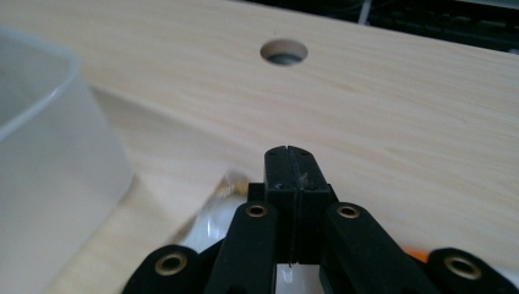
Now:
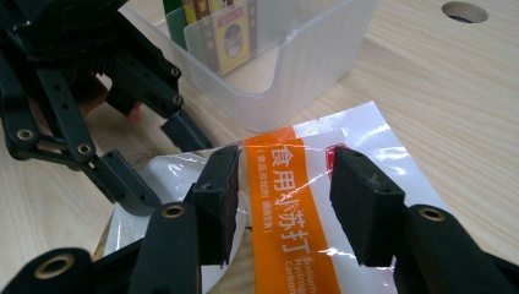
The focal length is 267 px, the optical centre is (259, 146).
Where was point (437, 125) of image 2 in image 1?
hidden
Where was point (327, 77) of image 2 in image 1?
[76, 227]
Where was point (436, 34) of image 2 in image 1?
[253, 90]
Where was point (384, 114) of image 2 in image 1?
hidden
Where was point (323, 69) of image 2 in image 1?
[37, 239]
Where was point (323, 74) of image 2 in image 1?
[51, 237]
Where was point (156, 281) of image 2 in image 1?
on the gripper
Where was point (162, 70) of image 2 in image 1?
moved
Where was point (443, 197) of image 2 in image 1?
out of view
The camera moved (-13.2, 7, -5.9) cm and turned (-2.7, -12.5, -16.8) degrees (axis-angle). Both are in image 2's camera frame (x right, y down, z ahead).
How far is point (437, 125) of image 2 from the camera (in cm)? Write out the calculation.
Same point in image 1: hidden, so can't triangulate
Depth by eye: about 21.9 cm
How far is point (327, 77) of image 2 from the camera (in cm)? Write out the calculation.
Same point in image 1: (76, 227)
Lens distortion: small
With the camera's turn undone = (76, 227) rotated by (2.7, 12.5, 16.8) degrees = (141, 164)
Parallax in x = 141 - 327 = -186 px
Pixels from centre = 141 - 259 = -118 px
Depth = (focal length * move right - pixels from centre * move ahead) / parallax = (267 * (-13.2) - (-118) * (-5.9)) / (-186) = (-3524.4 - 696.2) / (-186) = -4220.6 / (-186) = 22.7 cm
